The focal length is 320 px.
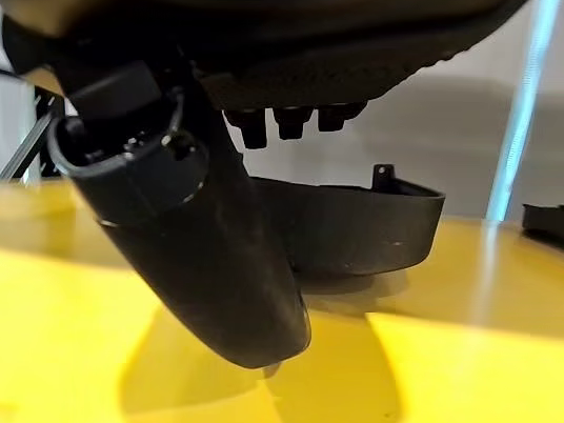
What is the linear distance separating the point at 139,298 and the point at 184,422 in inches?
2.68

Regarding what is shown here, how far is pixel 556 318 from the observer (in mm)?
151

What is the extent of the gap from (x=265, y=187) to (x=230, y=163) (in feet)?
0.188

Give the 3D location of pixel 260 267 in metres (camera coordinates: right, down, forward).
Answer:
(-0.005, 0.013, 0.072)

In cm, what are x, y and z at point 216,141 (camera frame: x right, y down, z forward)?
(-1.3, -1.3, 6.0)

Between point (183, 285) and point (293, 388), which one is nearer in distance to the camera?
point (183, 285)

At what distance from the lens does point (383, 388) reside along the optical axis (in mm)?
105

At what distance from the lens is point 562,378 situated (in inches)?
4.44

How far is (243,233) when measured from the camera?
6.7cm

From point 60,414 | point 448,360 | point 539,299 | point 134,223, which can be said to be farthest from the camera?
point 539,299

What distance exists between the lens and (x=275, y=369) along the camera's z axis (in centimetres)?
10.5

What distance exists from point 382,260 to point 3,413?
138mm

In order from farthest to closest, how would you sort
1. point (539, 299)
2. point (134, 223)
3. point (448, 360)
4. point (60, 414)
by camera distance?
1. point (539, 299)
2. point (448, 360)
3. point (60, 414)
4. point (134, 223)

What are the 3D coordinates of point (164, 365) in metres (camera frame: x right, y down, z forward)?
(-0.041, 0.054, 0.106)

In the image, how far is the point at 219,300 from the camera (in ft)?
0.232

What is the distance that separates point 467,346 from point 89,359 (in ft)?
0.469

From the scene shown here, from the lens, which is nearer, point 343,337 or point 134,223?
point 134,223

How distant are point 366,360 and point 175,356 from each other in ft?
0.226

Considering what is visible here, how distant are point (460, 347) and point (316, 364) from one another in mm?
60

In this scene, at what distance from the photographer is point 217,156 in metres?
0.060

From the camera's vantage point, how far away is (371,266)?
13.6cm

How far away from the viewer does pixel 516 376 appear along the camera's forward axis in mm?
117

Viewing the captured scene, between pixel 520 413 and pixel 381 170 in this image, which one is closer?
pixel 520 413
